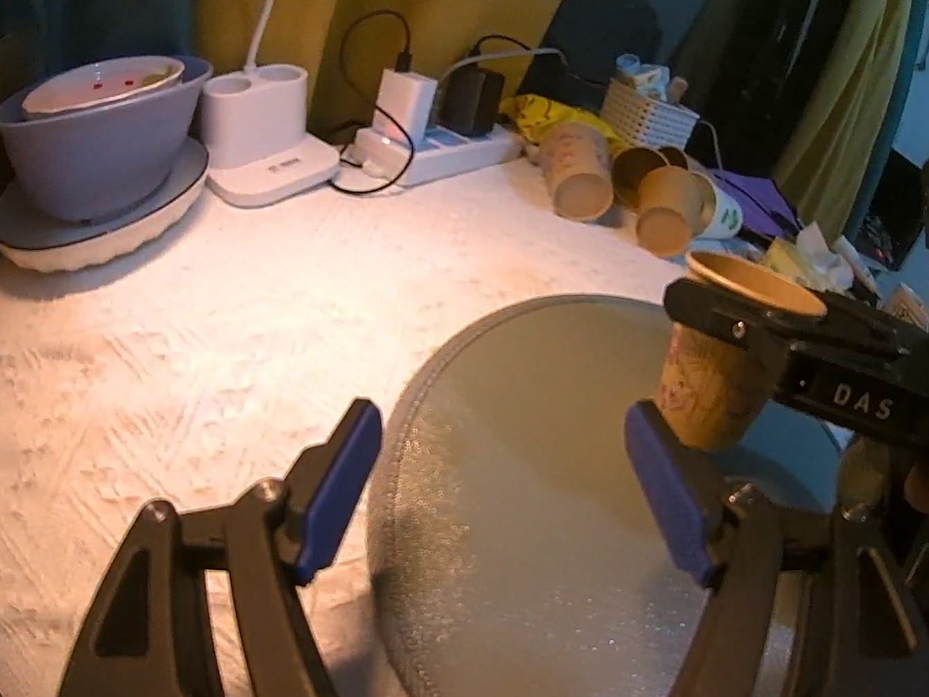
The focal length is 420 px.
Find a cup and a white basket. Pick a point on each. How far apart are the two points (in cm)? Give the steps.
Cup: at (573, 151), depth ≈ 36.2 cm
White basket: at (642, 119), depth ≈ 46.3 cm
Offset across the image ≈ 13.8 cm
Depth offset = 46.3 - 36.2 = 10.1 cm
Total distance = √(offset across the image² + depth offset²) = √(13.8² + 10.1²) = 17.1 cm
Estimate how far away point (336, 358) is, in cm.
18.3
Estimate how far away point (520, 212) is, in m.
0.361
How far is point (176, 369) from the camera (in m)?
0.143
